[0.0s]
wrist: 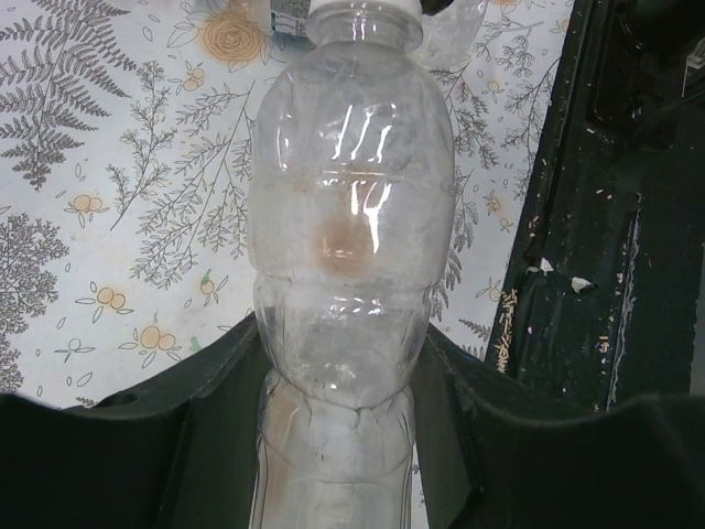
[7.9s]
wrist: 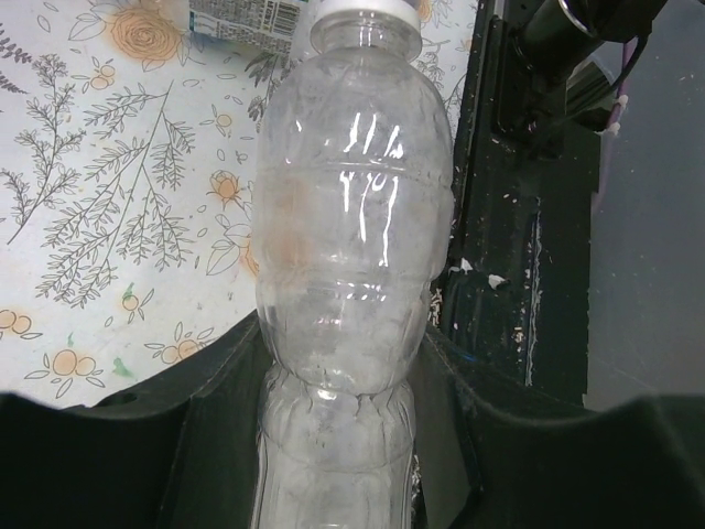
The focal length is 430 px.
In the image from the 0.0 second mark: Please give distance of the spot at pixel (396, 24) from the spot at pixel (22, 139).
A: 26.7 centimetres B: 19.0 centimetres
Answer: A
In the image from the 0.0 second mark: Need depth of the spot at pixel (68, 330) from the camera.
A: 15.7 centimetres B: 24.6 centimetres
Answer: B
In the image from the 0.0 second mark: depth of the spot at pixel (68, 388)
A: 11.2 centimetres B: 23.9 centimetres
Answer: B
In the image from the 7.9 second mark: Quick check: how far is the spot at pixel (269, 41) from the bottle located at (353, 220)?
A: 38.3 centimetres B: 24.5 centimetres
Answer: B
